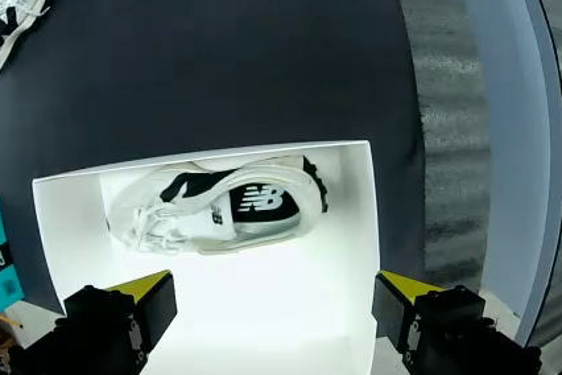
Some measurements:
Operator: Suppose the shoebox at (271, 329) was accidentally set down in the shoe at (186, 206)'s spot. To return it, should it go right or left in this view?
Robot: Right
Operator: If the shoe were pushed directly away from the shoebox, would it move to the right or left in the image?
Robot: Left
